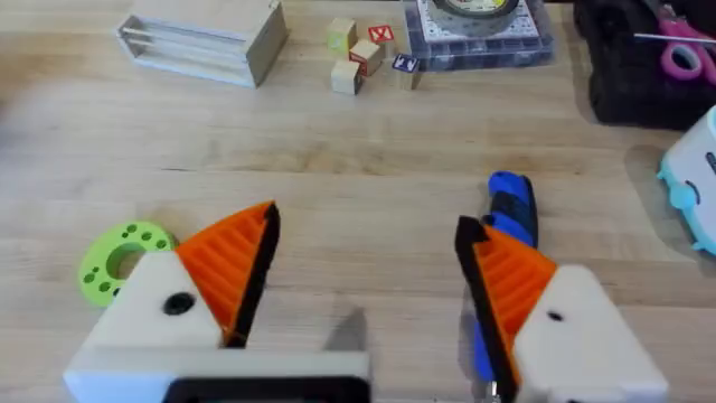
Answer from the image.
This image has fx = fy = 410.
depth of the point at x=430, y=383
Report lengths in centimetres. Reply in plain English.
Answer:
From where the picture was taken, the point at x=430, y=383 is about 35.4 cm away.
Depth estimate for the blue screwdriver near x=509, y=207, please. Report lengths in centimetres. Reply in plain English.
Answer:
The camera is separated from the blue screwdriver near x=509, y=207 by 39.7 cm.
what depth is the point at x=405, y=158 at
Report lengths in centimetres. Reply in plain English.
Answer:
The range from the camera to the point at x=405, y=158 is 47.2 cm.
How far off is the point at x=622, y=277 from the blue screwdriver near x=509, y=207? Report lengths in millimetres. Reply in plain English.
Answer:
Taking depth into account, the blue screwdriver near x=509, y=207 and the point at x=622, y=277 are 130 mm apart.
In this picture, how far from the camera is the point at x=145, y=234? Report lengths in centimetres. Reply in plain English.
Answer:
The point at x=145, y=234 has a depth from the camera of 40.9 cm.
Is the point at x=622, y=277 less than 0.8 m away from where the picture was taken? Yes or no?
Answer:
Yes
